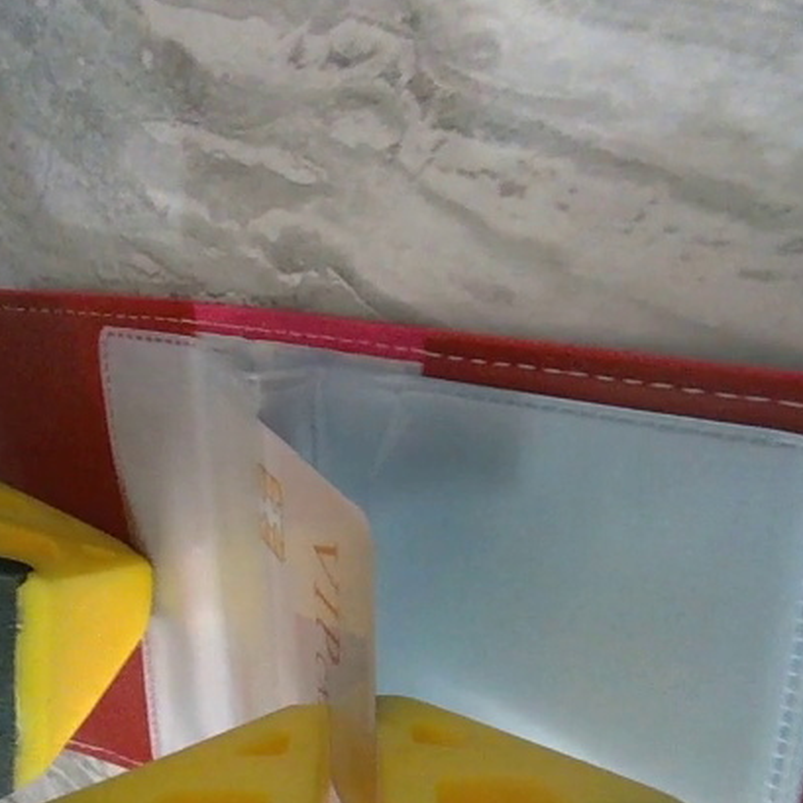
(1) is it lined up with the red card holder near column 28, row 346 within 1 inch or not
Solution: no
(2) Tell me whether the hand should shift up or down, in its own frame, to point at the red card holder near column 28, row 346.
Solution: up
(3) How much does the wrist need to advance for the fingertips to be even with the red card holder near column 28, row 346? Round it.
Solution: approximately 7 centimetres
